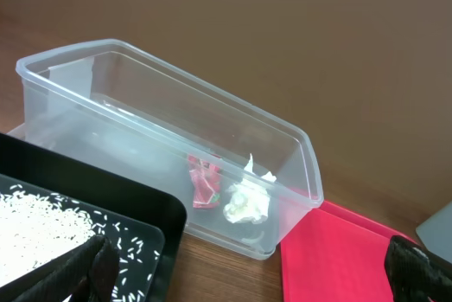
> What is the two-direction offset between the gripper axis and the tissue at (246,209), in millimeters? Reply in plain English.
The in-plane displacement from the gripper axis to the tissue at (246,209) amounts to 5 millimeters to the left and 108 millimeters down.
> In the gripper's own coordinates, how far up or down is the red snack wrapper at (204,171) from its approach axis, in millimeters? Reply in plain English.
The up/down move of the end effector in its own frame that lines it up with the red snack wrapper at (204,171) is 61 millimeters down.
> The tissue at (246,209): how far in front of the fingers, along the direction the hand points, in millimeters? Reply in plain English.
Along the tool axis, the tissue at (246,209) sits beyond the tool tip by 161 millimeters.
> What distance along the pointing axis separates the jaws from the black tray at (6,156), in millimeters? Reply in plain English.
Along where the gripper points, the separation between its tips and the black tray at (6,156) is 153 millimeters.
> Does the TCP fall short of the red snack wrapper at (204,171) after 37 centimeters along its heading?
Nope.
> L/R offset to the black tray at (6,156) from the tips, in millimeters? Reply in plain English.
To line the gripper up with the black tray at (6,156), it needs to move 223 millimeters to the left.
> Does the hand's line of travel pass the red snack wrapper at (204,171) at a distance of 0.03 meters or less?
Nope.
